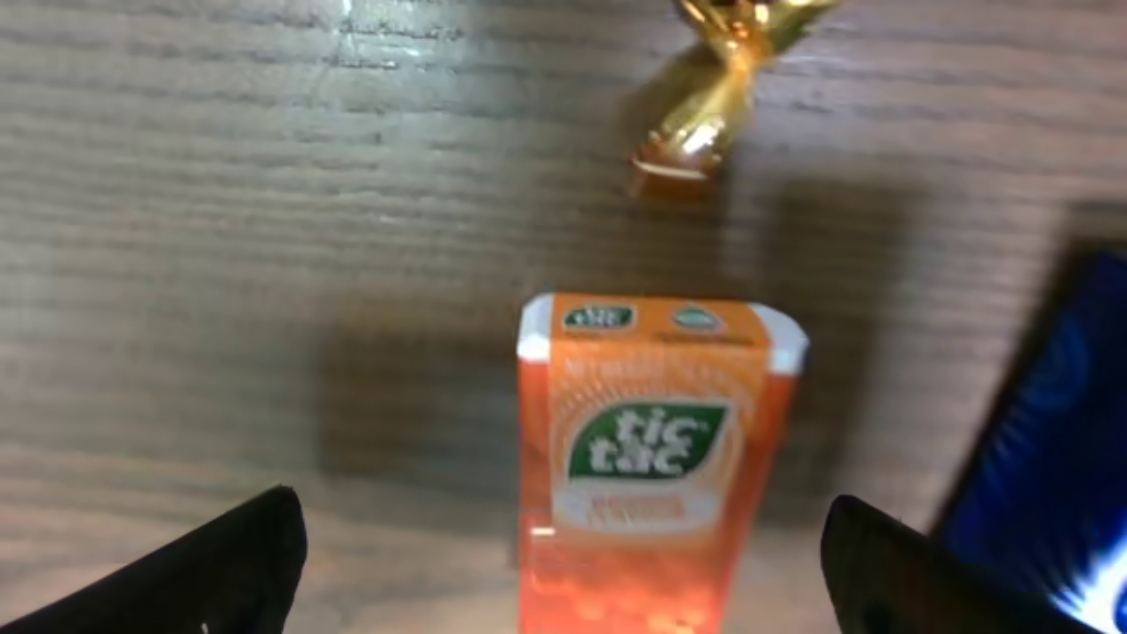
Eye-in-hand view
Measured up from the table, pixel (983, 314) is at 0.0 inches.
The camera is 3.2 inches above the table.
